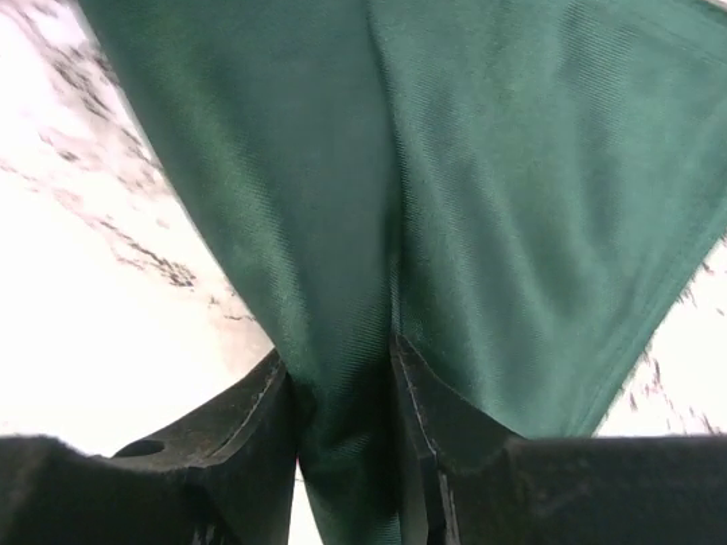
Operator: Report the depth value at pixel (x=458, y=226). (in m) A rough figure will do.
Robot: Roughly 0.14 m from the viewpoint.
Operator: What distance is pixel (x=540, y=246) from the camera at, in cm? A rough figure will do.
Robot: Around 14 cm.
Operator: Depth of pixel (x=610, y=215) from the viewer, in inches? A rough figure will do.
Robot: The camera is 5 in from pixel (x=610, y=215).
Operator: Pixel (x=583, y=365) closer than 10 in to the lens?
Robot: Yes
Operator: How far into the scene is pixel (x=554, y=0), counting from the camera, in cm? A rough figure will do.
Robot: The depth is 12 cm.
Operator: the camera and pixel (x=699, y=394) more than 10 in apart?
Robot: No
